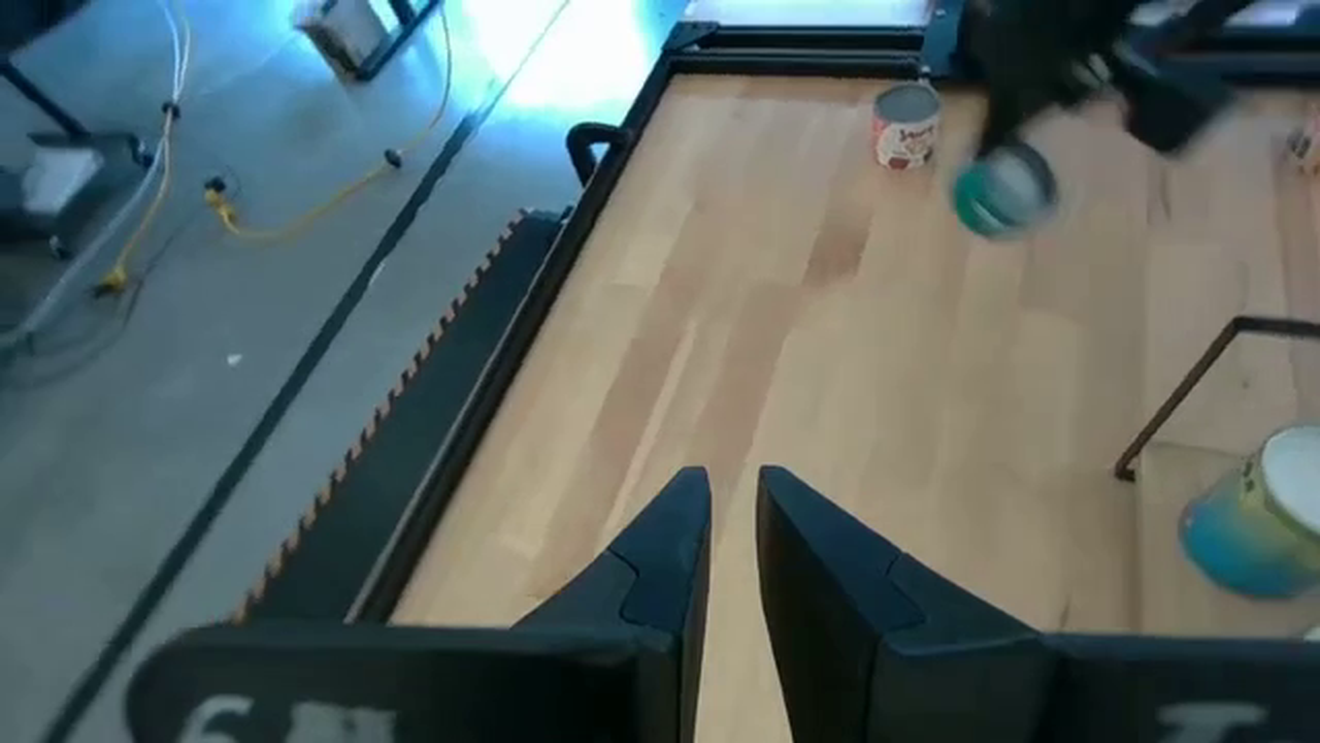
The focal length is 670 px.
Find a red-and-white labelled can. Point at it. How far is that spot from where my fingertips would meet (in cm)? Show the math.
Where the fingertips would meet: at (728, 495), depth ≈ 11.0 cm
Red-and-white labelled can: at (906, 131), depth ≈ 65.0 cm
Ahead = object depth - fingertip depth = 65.0 - 11.0 = 54.0 cm
Right of the fingertips ≈ 22.5 cm
Down from the fingertips ≈ -26.1 cm
Distance = √(ahead² + right² + down²) = √(54.0² + 22.5² + (-26.1)²) = 64.1 cm
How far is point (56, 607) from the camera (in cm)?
168.9
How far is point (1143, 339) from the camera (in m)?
0.536
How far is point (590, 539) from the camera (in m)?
0.546
